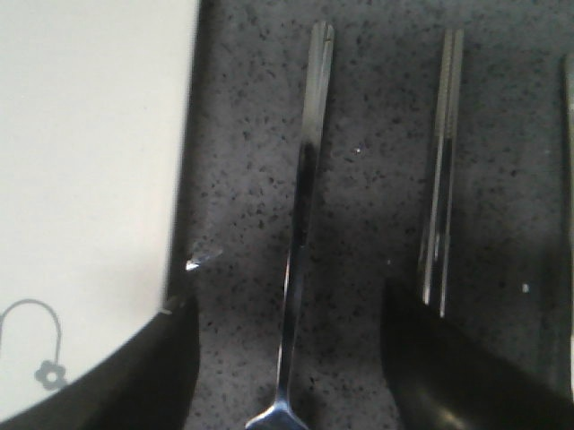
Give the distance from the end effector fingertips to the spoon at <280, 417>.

~6.7 centimetres

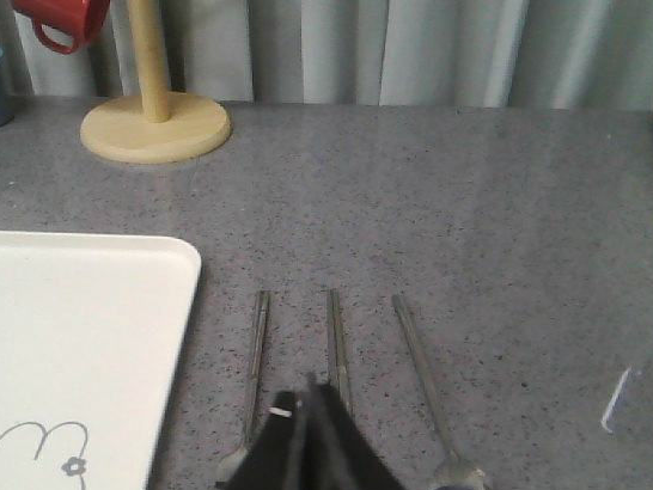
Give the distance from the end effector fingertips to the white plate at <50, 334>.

~30.1 centimetres

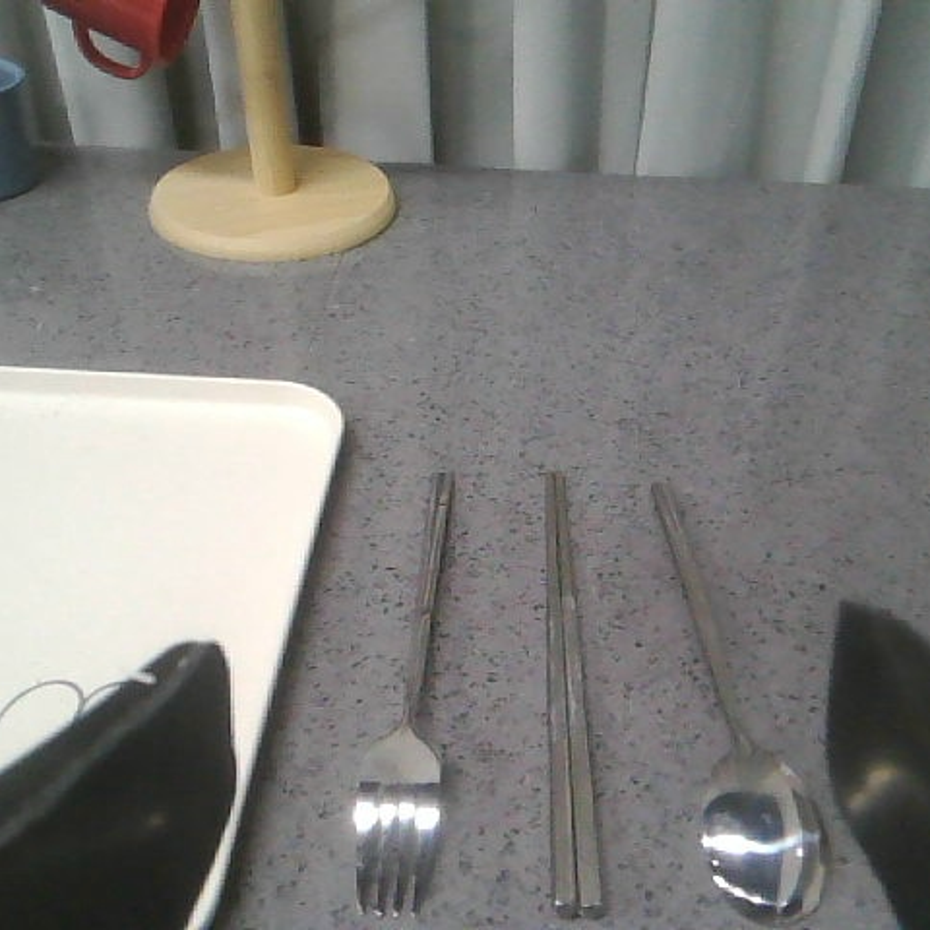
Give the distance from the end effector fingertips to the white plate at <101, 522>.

~30.9 centimetres

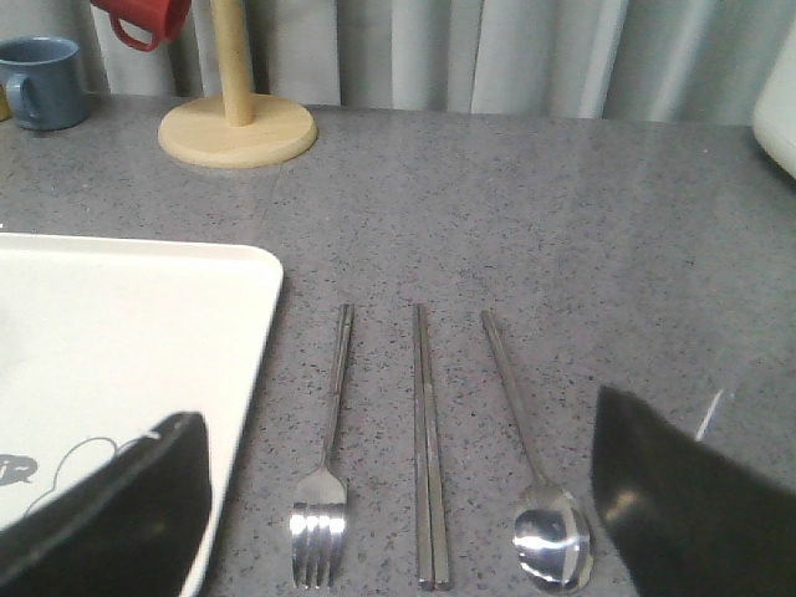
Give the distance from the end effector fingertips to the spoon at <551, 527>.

~20.7 centimetres

